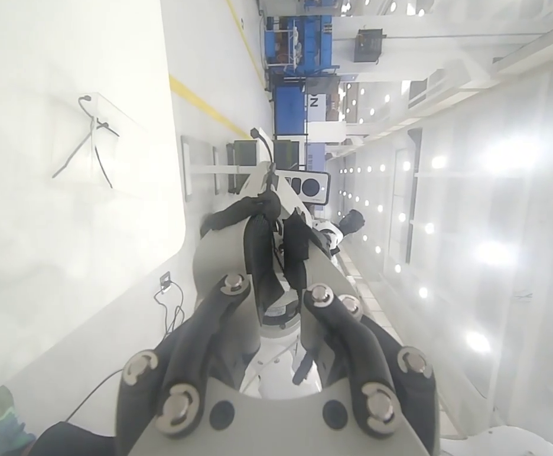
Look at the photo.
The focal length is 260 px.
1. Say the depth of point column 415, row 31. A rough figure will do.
187 inches
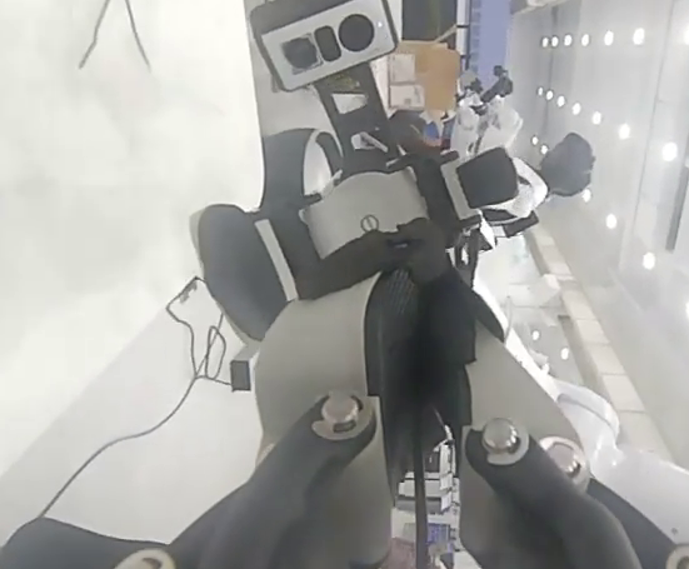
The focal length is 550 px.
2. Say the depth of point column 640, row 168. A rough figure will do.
241 inches
